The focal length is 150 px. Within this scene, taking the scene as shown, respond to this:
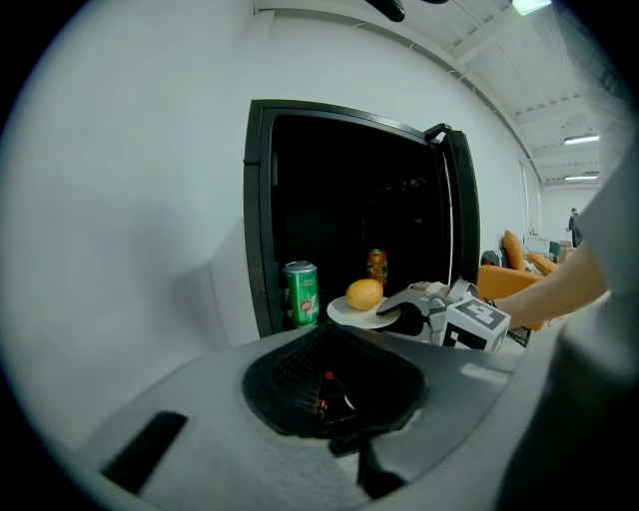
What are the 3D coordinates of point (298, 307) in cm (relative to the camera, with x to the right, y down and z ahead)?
(-4.1, 9.4, 25.3)

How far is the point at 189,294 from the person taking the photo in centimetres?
36.2

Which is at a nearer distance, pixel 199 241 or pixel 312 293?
pixel 312 293

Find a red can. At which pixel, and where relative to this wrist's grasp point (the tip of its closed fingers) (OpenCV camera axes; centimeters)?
(376,266), offset (15.1, -1.7, 30.8)

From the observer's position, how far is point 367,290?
0.946 feet

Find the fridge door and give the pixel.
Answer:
[461, 211]

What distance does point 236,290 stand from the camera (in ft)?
1.635

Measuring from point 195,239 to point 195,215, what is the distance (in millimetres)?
80

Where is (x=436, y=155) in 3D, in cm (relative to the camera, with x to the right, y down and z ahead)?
(24.5, -21.1, 23.9)

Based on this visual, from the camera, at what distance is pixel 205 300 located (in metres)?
0.425

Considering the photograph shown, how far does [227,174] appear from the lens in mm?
464

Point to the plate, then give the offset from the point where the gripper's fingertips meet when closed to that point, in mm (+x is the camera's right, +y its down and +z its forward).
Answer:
(360,313), offset (70, 66, 175)

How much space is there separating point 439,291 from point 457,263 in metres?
0.126

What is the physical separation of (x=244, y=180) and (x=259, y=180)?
0.019 metres

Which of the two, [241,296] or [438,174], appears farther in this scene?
[241,296]

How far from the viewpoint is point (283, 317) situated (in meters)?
0.197

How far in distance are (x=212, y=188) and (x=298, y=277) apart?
0.494m

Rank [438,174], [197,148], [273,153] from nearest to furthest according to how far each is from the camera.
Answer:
[273,153], [438,174], [197,148]

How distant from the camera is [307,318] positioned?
0.849 ft

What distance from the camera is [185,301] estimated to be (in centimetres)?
34.4
